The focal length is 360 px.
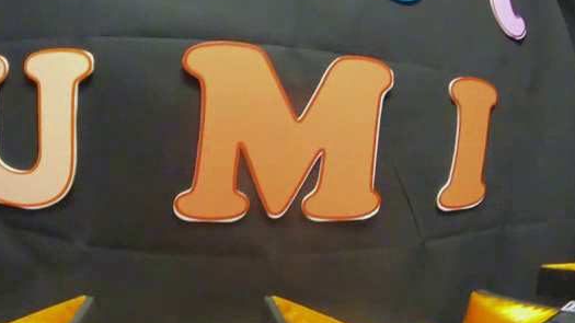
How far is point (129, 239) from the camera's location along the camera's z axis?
1.752 ft

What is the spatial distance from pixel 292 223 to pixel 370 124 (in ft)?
0.777

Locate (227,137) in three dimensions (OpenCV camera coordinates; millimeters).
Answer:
(-94, -43, 542)

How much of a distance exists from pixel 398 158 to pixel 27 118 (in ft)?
2.187

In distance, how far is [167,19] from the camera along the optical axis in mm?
507

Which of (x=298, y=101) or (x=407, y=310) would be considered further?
(x=407, y=310)

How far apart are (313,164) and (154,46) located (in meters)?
0.341

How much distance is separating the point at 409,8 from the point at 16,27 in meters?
0.764

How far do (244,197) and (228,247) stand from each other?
10.7cm

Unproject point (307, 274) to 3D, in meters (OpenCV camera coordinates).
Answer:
(0.047, 0.235, 0.626)

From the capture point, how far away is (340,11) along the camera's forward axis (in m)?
0.599

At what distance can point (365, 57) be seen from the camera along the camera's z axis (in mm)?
604

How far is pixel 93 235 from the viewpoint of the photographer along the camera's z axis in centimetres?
52.0

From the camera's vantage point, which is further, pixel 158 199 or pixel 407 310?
pixel 407 310

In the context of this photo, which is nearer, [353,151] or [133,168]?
[133,168]

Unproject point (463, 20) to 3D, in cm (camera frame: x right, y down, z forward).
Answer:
(43.7, -34.1, 67.9)

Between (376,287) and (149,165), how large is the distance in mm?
522

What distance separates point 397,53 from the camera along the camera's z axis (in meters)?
0.625

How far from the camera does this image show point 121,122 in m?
0.503

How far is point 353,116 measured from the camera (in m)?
0.599

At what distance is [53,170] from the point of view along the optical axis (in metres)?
0.483
